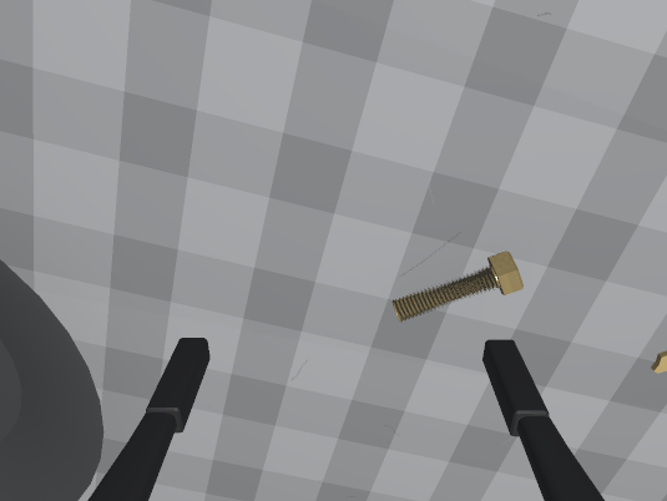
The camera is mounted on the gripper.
Input: which is nearer, the surface at column 414, row 378 or the surface at column 45, row 309
Output: the surface at column 45, row 309
Input: Looking at this photo, what's the depth of the bolt near column 486, row 278?
Output: 15.3 cm
Input: What distance separates the surface at column 489, row 1 from the camera?
Output: 12.6 cm
Input: Distance of the surface at column 141, row 173 from the lens?
Output: 14.9 cm
Input: Length of the straight line joining the surface at column 141, row 173 and the surface at column 428, row 254?
Output: 9.3 cm
Input: Estimate how far the surface at column 232, row 192 lies from the bolt near column 486, row 278 in the physical scene.
Output: 8.3 cm
Input: distance camera the surface at column 428, row 254
Output: 15.9 cm
Input: How far off is the surface at column 359, row 115 from whoever took this picture?
Output: 13.9 cm
